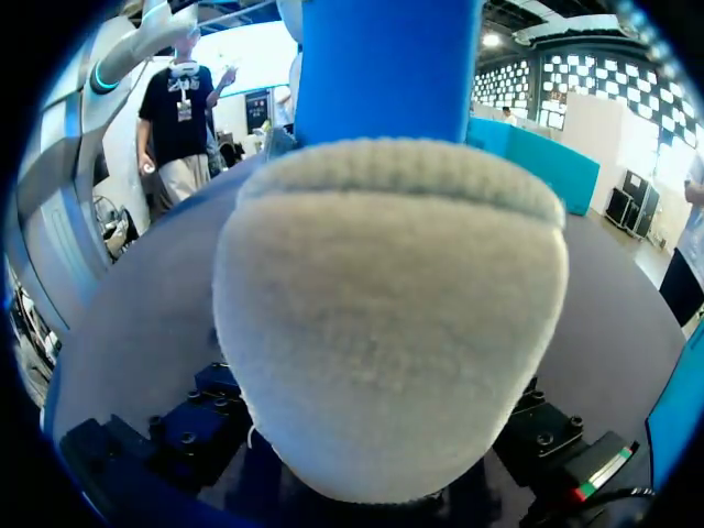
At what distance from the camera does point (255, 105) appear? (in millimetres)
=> ~3318 mm
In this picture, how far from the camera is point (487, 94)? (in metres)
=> ~4.307 m
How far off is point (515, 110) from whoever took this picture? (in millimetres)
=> ~4051 mm
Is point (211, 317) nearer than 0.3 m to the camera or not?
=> yes
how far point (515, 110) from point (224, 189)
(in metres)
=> ~6.870 m
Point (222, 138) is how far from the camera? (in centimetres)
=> ~245.2 cm
